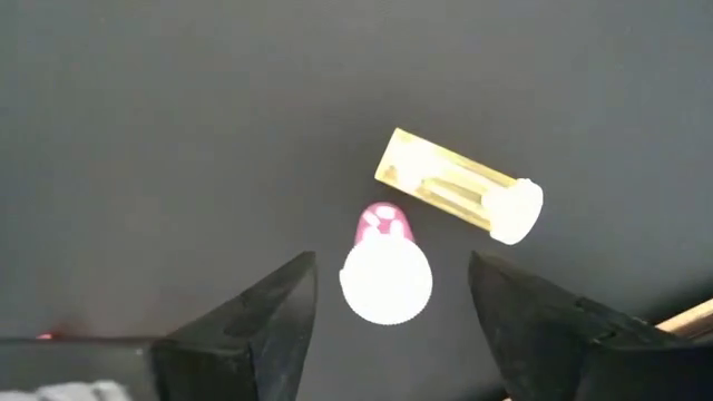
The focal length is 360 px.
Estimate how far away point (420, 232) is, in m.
0.172
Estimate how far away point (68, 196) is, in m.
0.175
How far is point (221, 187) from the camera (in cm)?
17.1
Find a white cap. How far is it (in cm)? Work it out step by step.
Pixel: (384, 274)
Opposite edges: (340, 279), (431, 279)
Apparent size = 431 - 340 = 91 px
Physical size ≈ 2.9 cm
Depth = focal length * physical size / apparent size = 360 * 2.9 / 91 = 11.5 cm
